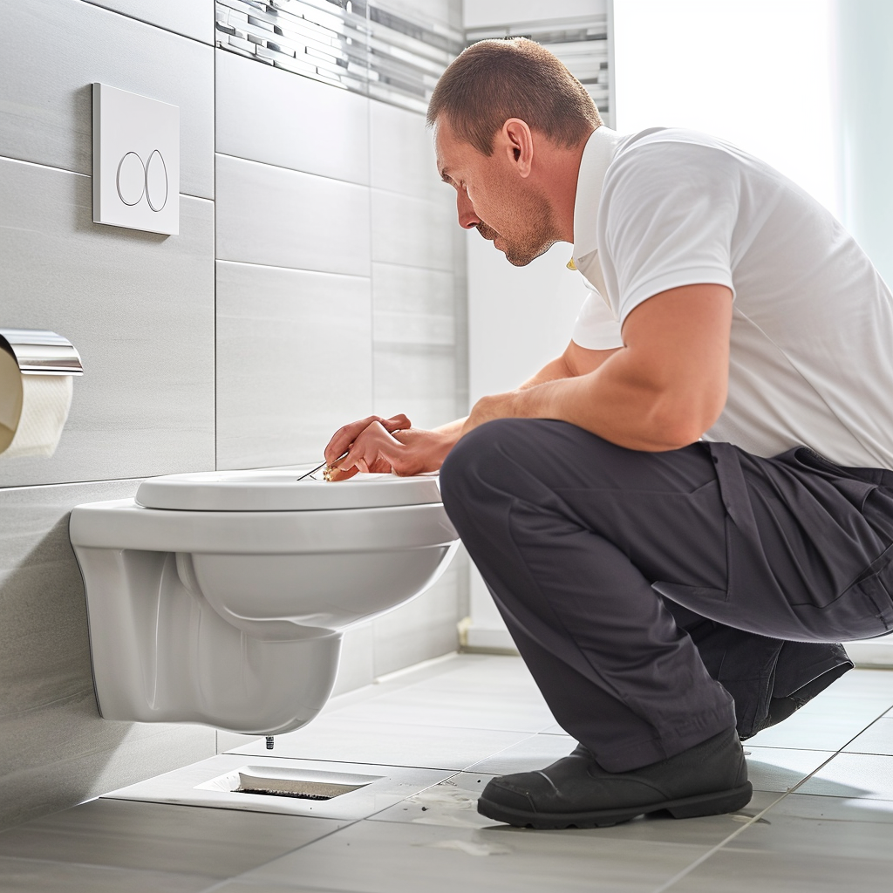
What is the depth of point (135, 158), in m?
1.711
